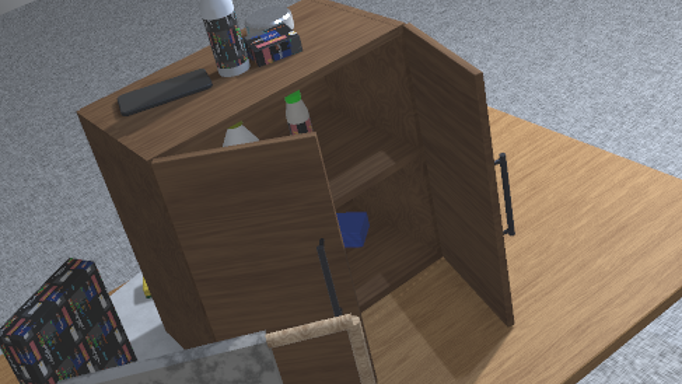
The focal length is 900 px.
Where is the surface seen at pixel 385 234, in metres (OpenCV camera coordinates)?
(0.092, 0.088, 1.854)

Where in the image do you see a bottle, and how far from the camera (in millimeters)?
(221, 25), 1427 millimeters

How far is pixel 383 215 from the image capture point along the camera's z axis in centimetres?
187.9

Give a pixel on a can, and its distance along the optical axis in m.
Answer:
(268,18), 1.559 m

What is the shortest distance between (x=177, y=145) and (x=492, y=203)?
1.659 feet

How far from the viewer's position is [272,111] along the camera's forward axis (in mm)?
1739

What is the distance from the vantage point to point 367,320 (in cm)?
167.7

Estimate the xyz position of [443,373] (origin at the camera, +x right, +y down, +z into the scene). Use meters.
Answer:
(0.172, 0.307, 1.530)

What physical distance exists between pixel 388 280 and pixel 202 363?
582 millimetres

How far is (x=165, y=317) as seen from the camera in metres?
1.70

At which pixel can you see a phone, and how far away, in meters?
(164, 91), 1.461 meters

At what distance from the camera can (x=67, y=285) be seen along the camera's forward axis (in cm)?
145.3

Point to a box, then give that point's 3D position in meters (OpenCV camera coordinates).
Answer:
(65, 342), at (-0.450, 0.246, 1.449)

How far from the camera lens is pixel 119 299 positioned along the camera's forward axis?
187.8 centimetres

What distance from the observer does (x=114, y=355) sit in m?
1.56

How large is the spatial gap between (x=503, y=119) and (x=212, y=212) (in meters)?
1.04

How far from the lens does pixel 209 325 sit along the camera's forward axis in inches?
58.04
